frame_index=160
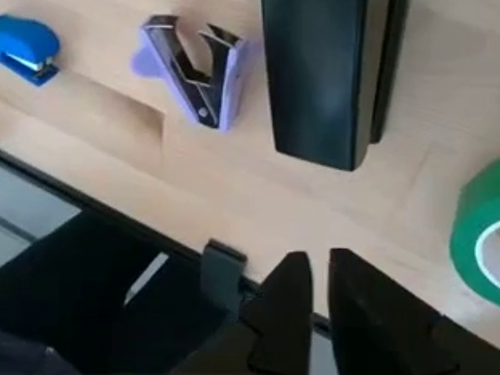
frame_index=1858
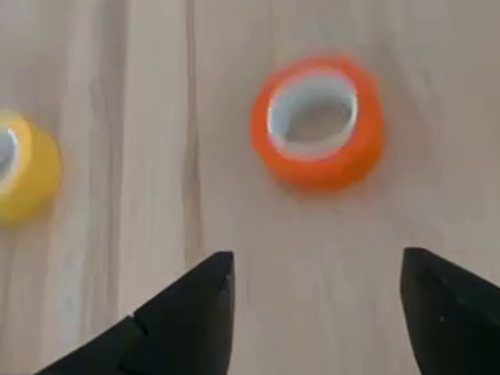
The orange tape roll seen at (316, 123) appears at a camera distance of 25 cm.
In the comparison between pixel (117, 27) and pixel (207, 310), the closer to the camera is pixel (207, 310).
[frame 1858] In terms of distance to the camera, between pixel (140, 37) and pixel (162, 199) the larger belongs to pixel (140, 37).
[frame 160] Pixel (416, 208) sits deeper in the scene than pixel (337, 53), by 8 cm.
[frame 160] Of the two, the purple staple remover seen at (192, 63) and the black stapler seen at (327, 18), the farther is the purple staple remover.
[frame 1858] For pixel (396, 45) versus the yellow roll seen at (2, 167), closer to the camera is pixel (396, 45).
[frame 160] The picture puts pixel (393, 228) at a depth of 24 cm.
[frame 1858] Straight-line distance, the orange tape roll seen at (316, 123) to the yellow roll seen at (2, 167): 18 cm.
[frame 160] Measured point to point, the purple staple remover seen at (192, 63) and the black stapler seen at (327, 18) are 10 cm apart.
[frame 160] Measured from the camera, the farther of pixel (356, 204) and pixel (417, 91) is pixel (356, 204).
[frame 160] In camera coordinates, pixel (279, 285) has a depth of 9 cm.
